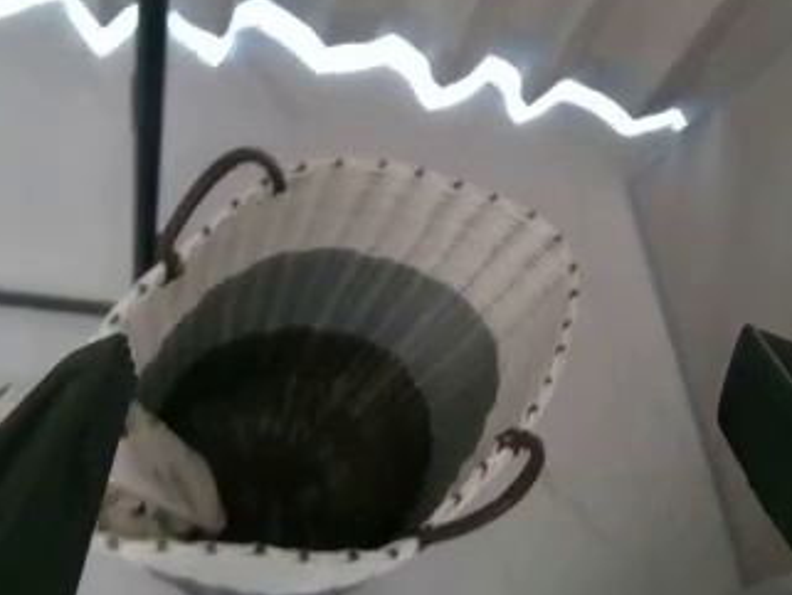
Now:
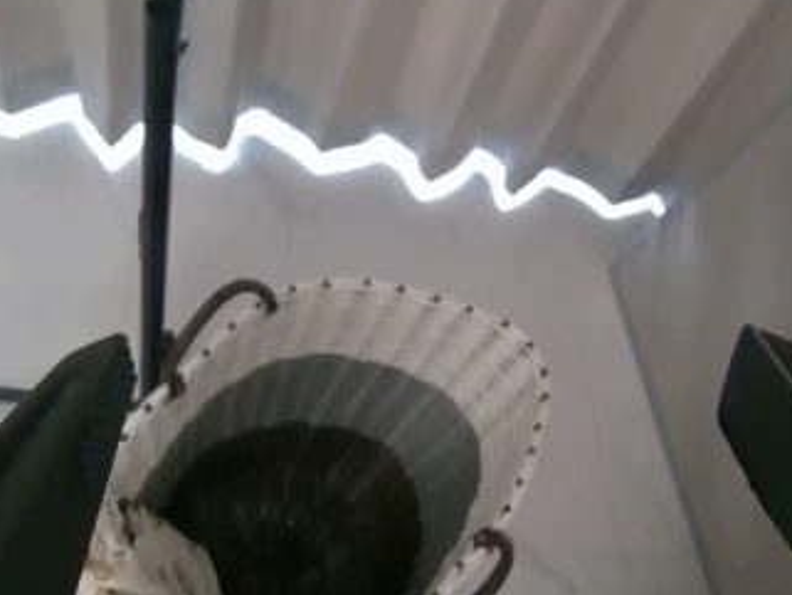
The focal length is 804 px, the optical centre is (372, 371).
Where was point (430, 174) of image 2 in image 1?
[441, 80]
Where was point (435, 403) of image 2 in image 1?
[451, 306]
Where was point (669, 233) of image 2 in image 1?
[691, 150]
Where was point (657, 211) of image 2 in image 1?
[677, 126]
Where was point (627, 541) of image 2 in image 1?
[640, 466]
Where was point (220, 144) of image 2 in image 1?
[218, 31]
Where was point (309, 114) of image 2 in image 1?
[313, 3]
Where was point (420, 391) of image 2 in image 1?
[435, 292]
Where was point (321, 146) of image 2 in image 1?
[326, 41]
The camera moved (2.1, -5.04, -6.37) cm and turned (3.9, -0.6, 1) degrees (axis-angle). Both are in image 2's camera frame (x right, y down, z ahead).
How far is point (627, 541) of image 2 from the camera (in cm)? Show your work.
Match in image 1: (640, 466)
Lens distortion: small
Corrected for the turn = (640, 466) rotated by (-3.9, 0.6, -1) degrees = (654, 518)
Disparity in x = 654 - 627 = 27 px
Pixels from centre = 654 - 372 = 282 px
Depth = (focal length * move right - pixels from centre * move ahead) / disparity = (804 * 2.1 - 282 * (-6.37)) / 27 = (1688.4 - (-1796.34)) / 27 = 3484.74 / 27 = 129.1 cm
